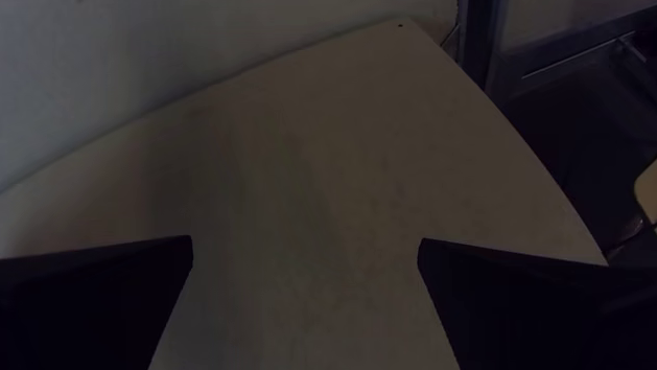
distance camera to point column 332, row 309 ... 27.7 centimeters.
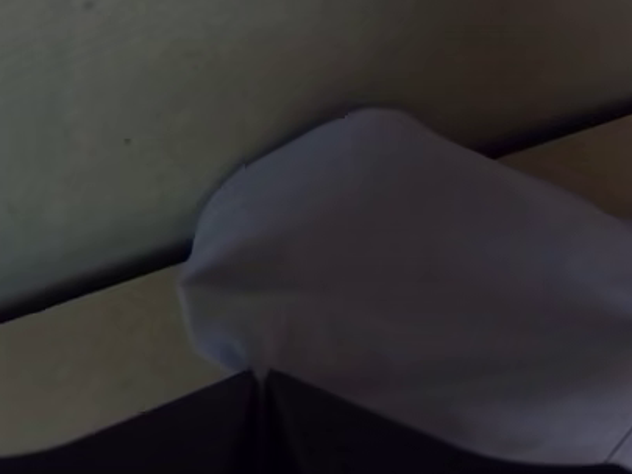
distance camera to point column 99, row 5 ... 12.4 centimeters.
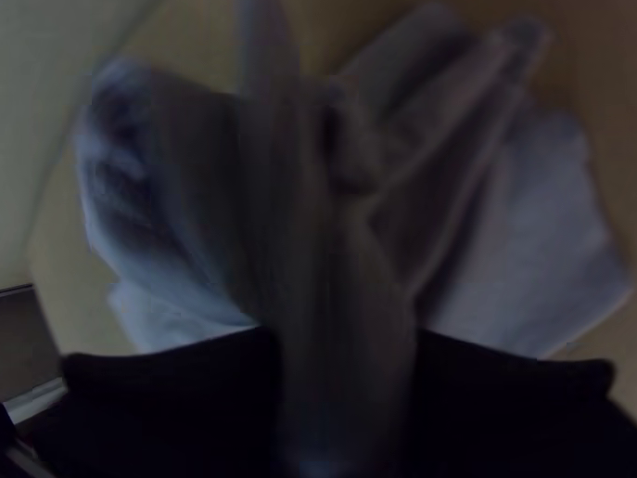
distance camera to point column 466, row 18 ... 14.3 centimeters.
